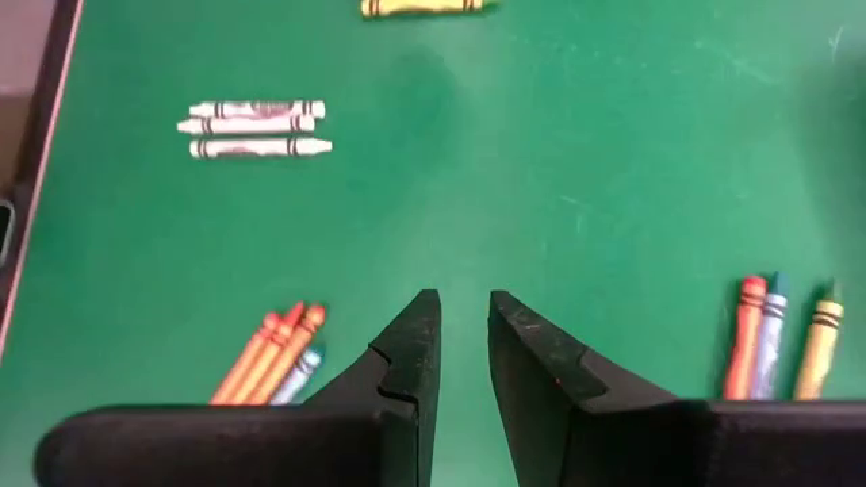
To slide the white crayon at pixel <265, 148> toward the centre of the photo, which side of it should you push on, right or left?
Left

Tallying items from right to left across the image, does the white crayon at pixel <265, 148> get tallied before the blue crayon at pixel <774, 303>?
No

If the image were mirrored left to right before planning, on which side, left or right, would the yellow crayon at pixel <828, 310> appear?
Left

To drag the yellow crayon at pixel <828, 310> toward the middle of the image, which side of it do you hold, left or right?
Left

